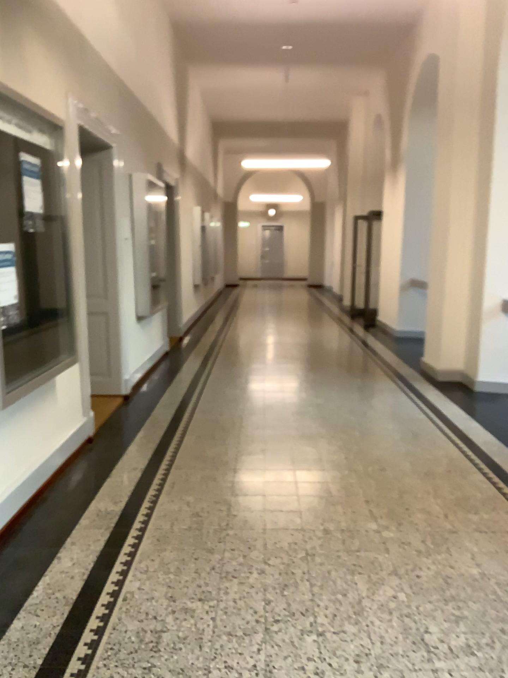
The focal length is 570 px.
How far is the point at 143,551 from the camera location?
2.77m

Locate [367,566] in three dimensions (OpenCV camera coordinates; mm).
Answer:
(522, 1063, 2648)

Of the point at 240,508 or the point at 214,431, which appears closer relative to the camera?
the point at 240,508

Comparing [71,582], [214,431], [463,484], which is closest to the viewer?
[71,582]

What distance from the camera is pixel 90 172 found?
190 inches

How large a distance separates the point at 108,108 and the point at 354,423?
3.36m

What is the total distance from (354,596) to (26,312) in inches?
85.5

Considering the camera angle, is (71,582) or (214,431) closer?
(71,582)

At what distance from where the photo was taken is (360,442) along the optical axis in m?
4.29

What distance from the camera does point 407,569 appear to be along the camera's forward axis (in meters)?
2.63

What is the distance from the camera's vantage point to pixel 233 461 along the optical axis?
3.93 m

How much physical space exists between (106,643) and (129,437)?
2307 mm

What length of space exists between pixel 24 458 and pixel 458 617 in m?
2.34

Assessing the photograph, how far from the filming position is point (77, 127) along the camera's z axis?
13.8ft

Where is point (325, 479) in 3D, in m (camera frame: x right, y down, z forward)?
(0.45, 0.90, 3.62)

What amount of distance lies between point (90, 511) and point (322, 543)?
129 centimetres

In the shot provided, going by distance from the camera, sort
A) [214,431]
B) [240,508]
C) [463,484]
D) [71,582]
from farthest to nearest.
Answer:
[214,431] > [463,484] > [240,508] > [71,582]

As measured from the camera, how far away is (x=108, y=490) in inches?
135

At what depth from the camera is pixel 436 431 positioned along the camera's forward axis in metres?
4.54

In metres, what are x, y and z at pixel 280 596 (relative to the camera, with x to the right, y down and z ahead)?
(0.11, 1.10, 2.43)

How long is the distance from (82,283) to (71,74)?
4.91 feet

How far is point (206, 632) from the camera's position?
7.23ft
